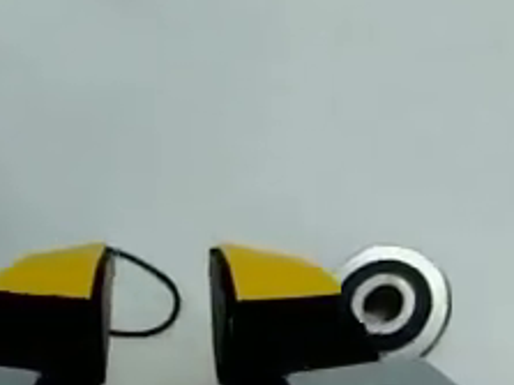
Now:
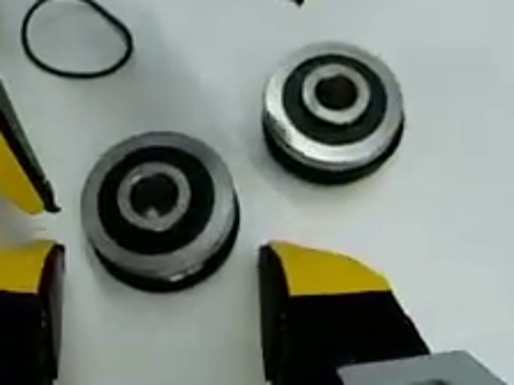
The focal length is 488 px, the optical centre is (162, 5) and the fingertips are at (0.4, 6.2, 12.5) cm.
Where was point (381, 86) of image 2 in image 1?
[423, 280]
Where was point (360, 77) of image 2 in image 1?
[403, 282]
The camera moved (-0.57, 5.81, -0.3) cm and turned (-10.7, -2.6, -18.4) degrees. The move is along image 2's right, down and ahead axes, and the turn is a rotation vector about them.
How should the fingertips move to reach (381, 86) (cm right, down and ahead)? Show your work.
Same point in image 1: (423, 280)
Lens distortion: too large to triangulate
Depth by eye ≈ 13.1 cm
Right of the camera ≈ 6.4 cm
Down from the camera ≈ 2.4 cm
Offset = (right, down, depth) - fingertips = (6.4, 2.4, 13.1) - (0.4, 6.2, 12.5) = (6.0, -3.8, 0.6) cm
Would closing now pinch that exact spot? no
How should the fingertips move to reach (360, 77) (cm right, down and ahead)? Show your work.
Same point in image 1: (403, 282)
Lens distortion: too large to triangulate
Depth by eye ≈ 13.3 cm
Right of the camera ≈ 5.8 cm
Down from the camera ≈ 2.1 cm
Offset = (right, down, depth) - fingertips = (5.8, 2.1, 13.3) - (0.4, 6.2, 12.5) = (5.4, -4.1, 0.8) cm
Would closing now pinch that exact spot? no
